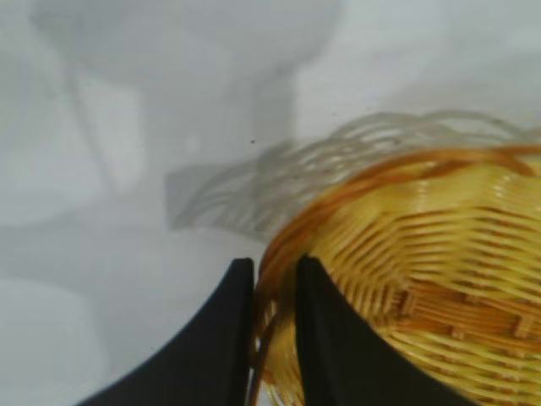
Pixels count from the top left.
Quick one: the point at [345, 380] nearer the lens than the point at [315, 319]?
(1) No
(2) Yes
2

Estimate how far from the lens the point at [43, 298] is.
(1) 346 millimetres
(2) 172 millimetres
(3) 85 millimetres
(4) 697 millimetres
2

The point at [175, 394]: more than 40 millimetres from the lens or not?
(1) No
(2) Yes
2

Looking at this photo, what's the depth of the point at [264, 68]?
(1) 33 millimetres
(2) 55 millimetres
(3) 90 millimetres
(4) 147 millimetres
4

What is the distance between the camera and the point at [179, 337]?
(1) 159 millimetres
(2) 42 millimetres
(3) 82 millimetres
3

